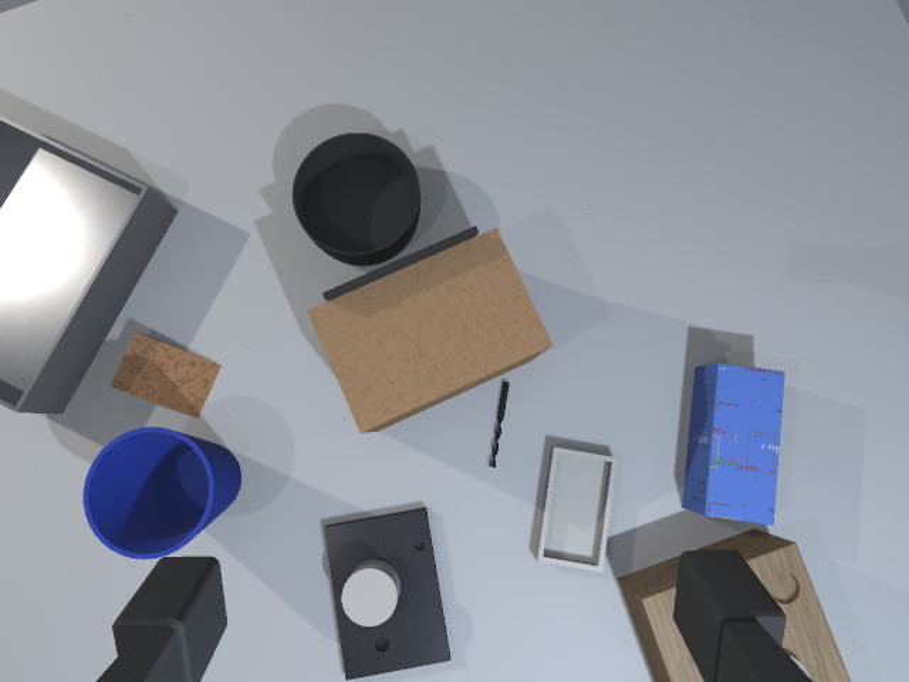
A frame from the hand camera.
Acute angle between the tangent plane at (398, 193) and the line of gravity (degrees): 90
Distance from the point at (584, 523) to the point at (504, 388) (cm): 11.3
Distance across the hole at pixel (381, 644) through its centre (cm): 1.0
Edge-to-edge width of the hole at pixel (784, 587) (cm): 2.0
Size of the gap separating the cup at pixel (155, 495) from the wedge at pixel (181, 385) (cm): 1.8
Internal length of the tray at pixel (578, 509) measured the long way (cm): 7.3
